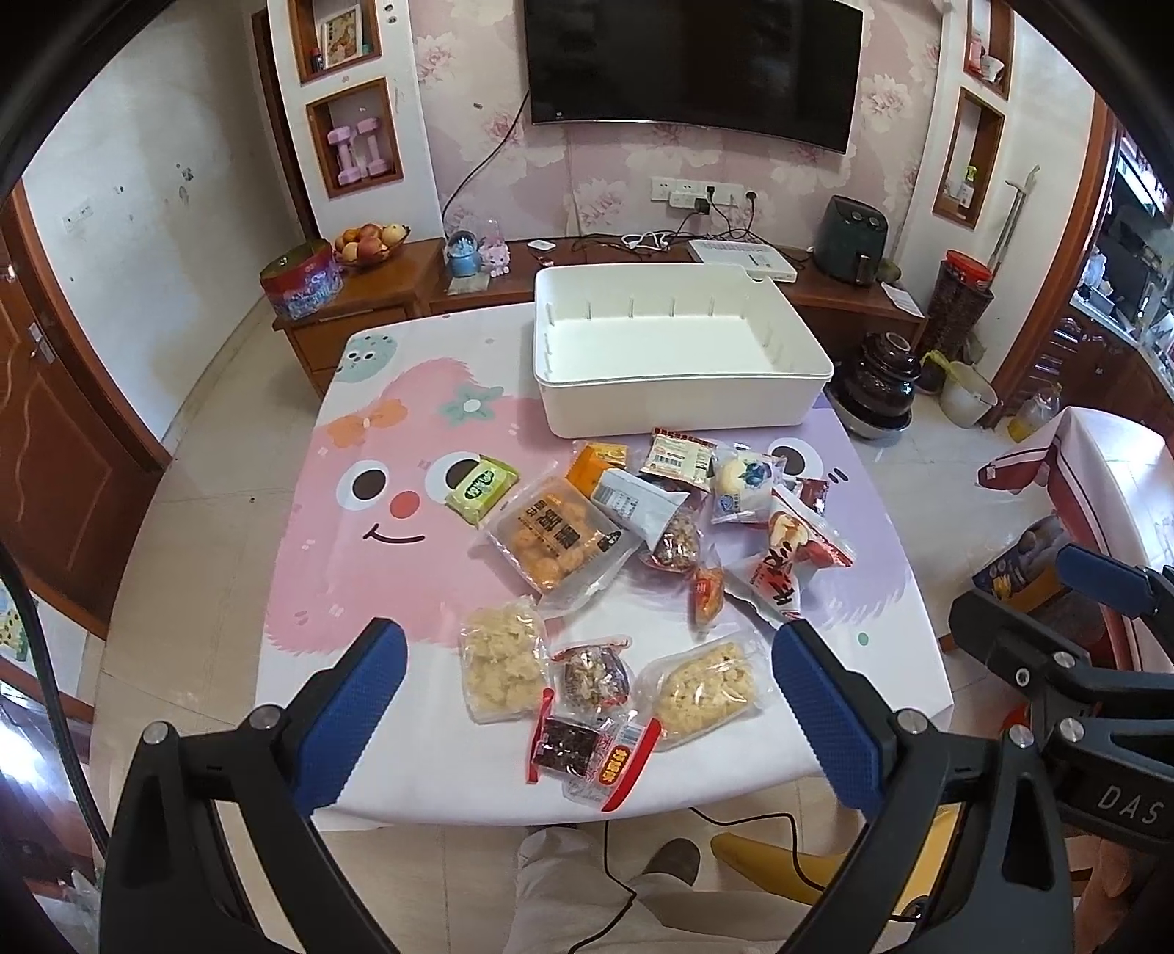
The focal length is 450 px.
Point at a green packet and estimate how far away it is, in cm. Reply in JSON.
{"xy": [491, 478], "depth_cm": 43.4}
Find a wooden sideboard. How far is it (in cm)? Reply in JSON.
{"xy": [405, 286], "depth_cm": 109.0}
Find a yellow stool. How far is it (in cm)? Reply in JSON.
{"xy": [768, 866], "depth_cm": 51.2}
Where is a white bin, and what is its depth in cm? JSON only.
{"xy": [637, 349], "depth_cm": 56.6}
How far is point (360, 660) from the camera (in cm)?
8.7
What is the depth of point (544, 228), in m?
1.424
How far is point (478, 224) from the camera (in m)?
1.277
